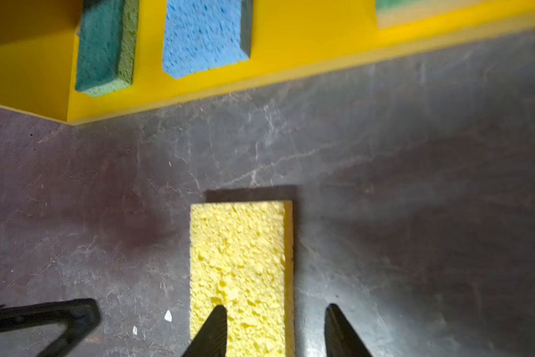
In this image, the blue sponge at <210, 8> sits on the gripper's left.
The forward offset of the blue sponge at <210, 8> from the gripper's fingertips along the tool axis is 5.3 in.
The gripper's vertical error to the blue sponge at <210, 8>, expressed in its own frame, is 4.6 in up.
